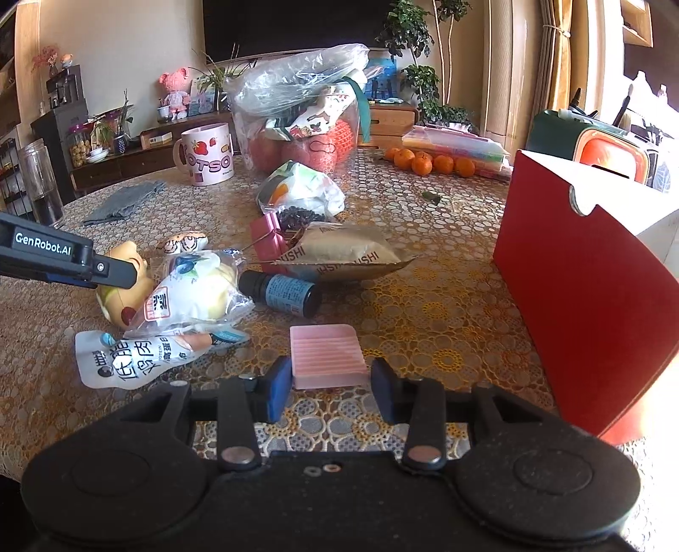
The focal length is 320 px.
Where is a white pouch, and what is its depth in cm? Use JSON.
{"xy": [127, 357], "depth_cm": 14.4}
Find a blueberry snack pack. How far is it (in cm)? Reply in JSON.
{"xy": [191, 289], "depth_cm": 18.0}
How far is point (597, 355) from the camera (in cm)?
11.9
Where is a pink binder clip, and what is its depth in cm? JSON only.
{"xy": [267, 240], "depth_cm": 23.8}
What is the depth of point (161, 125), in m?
1.641
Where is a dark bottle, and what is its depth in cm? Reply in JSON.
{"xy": [280, 293], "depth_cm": 21.3}
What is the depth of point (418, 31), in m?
1.213
